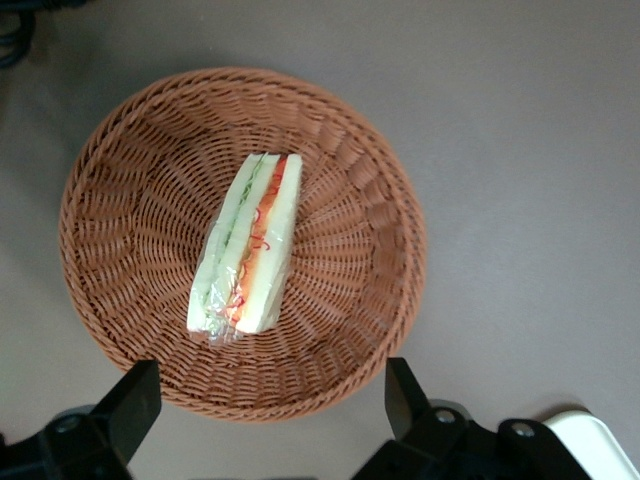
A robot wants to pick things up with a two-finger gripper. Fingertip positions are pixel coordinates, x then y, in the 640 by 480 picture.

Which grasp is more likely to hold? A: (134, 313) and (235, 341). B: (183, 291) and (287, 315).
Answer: B

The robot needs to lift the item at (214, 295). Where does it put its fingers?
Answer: [[171, 273], [301, 295]]

